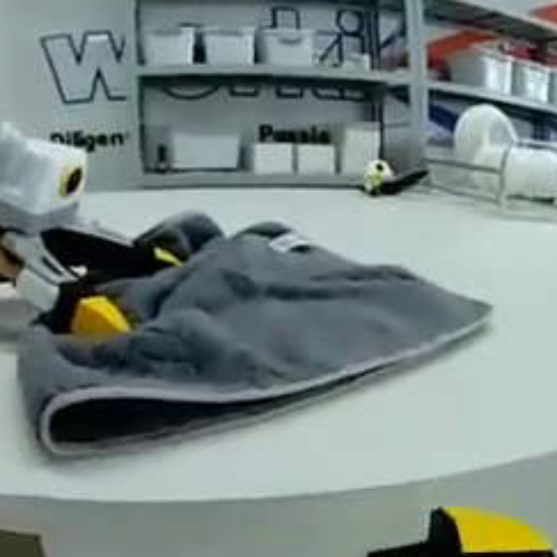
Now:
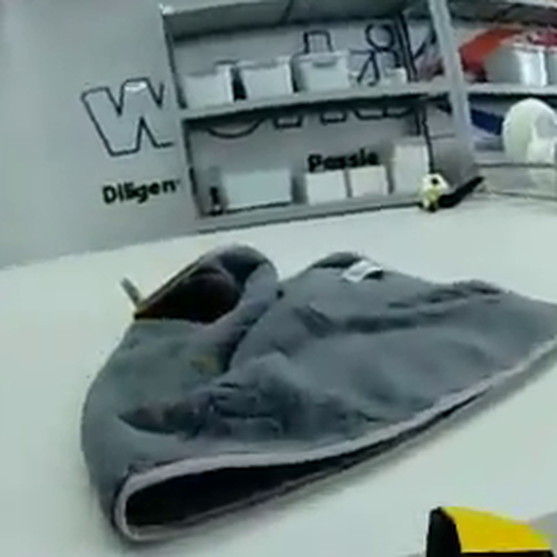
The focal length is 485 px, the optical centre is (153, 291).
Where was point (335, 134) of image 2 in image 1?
[290, 108]
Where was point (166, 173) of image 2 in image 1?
[116, 125]
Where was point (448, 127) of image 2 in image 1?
[403, 117]
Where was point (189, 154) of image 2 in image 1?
[141, 110]
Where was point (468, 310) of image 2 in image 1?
[385, 292]
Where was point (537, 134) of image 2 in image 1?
[488, 139]
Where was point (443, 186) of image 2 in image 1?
[387, 174]
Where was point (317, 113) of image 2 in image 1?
[274, 86]
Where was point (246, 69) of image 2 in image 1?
[209, 35]
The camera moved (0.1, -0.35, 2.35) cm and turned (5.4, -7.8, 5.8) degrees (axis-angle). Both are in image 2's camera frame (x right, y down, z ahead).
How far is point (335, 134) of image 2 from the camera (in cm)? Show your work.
Match in image 1: (290, 108)
Lens distortion: too large to triangulate
Estimated depth ≈ 273.5 cm
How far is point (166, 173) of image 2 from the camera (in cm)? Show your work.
Match in image 1: (116, 125)
Lens distortion: too large to triangulate
Estimated depth ≈ 293.7 cm
